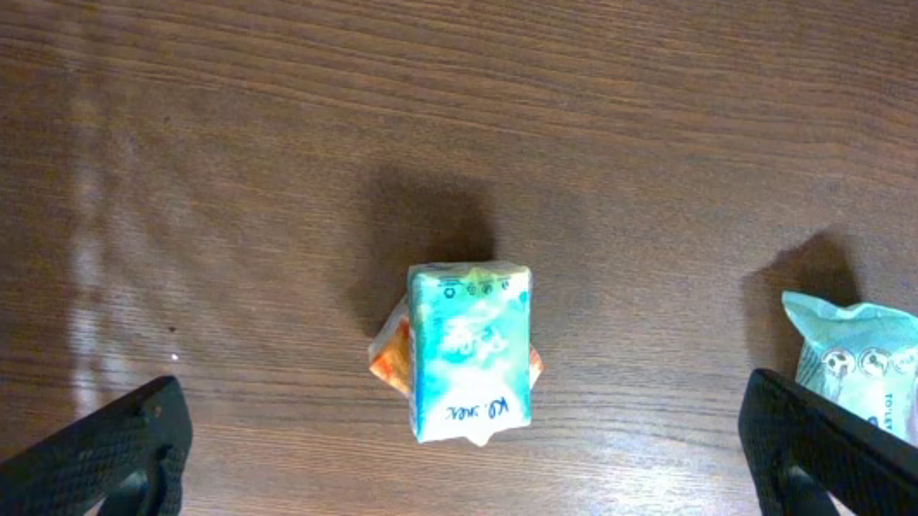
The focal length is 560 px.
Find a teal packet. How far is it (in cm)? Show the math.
Position in the image: (470, 297)
Edge pixels: (469, 263), (469, 437)
Size in pixels = 437 - 263 = 174 px
Actual size ≈ 7.7 cm
Depth = focal length * actual size / size in pixels = 560 * 7.7 / 174 = 24.8 cm
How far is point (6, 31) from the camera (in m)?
0.248
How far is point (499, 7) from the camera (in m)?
0.256
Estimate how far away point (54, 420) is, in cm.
29.3
